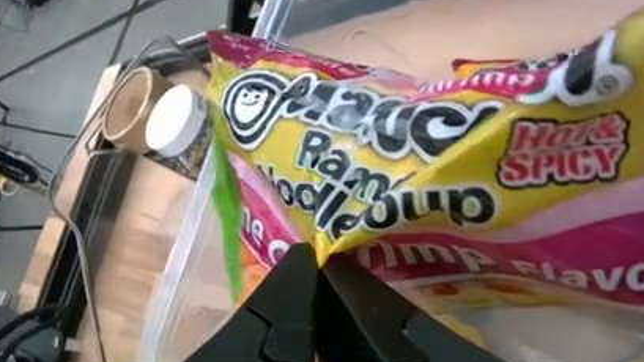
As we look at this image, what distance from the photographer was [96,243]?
1.703 ft

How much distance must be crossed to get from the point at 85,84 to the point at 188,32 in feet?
3.13

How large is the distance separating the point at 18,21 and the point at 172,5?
247.8 centimetres

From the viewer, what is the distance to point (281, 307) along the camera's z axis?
0.07 meters

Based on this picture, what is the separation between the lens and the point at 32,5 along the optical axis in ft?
14.02

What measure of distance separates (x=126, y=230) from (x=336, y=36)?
285mm

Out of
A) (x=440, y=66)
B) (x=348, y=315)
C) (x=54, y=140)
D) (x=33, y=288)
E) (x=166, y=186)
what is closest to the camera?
(x=348, y=315)

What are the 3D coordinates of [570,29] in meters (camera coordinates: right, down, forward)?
(0.138, -0.085, 0.301)

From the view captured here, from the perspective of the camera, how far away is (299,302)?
0.08m

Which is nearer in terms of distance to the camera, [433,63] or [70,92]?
[433,63]

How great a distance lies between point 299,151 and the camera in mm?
119

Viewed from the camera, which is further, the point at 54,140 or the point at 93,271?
the point at 54,140

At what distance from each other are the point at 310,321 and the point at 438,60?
1.004 feet

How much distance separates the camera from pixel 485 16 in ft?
1.12

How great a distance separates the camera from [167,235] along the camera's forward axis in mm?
461

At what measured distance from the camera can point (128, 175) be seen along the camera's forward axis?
1.792ft

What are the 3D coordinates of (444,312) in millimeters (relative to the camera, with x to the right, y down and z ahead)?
(29, 31, 125)

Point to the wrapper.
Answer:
[473, 206]
